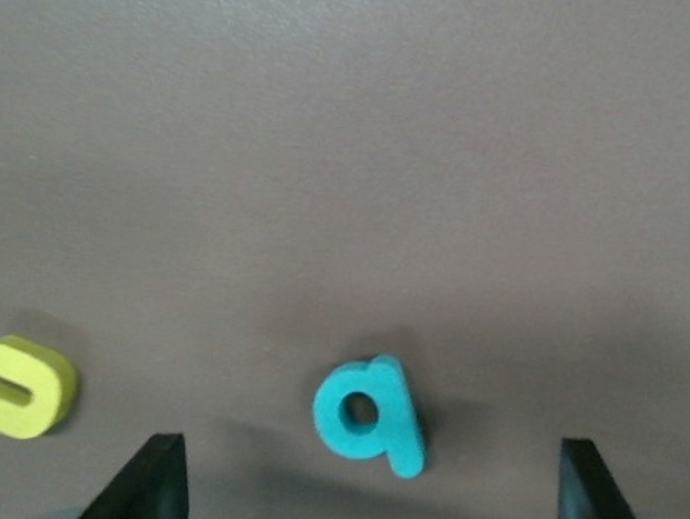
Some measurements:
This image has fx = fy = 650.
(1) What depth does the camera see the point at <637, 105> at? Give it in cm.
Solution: 15.5 centimeters
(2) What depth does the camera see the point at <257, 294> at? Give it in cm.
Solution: 17.8 centimeters
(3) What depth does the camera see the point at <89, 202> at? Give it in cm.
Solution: 18.1 centimeters
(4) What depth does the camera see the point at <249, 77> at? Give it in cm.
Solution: 16.9 centimeters
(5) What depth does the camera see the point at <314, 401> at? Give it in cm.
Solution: 18.0 centimeters
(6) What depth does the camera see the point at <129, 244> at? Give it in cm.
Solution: 18.1 centimeters
